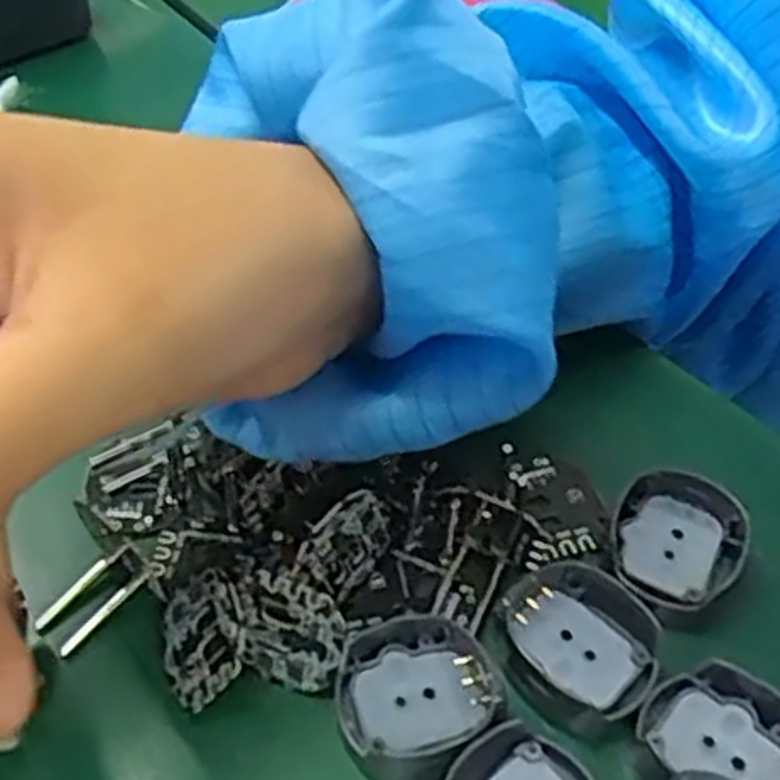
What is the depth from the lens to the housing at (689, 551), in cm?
19.9
